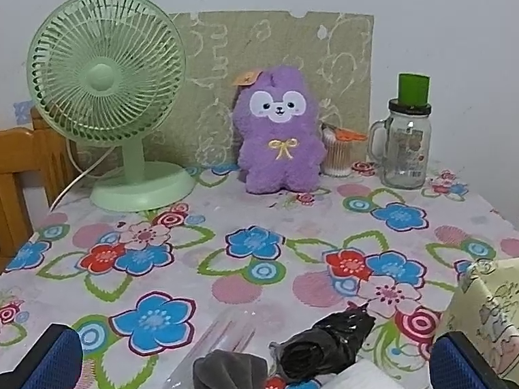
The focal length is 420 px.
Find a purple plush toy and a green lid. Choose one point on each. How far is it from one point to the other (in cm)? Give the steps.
Purple plush toy: pixel (280, 127), depth ≈ 64.8 cm
Green lid: pixel (414, 91), depth ≈ 61.2 cm
Gap in the image plane ≈ 22.0 cm
Depth gap = 64.8 - 61.2 = 3.6 cm
Distance = √(gap in the image plane² + depth gap²) = √(22.0² + 3.6²) = 22.3 cm
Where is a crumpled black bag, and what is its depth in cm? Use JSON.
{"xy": [321, 342], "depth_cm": 30.2}
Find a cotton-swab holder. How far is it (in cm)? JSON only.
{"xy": [337, 152], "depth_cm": 70.7}
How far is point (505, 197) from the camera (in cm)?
85.3
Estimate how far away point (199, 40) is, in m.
0.69
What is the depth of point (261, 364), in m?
0.30
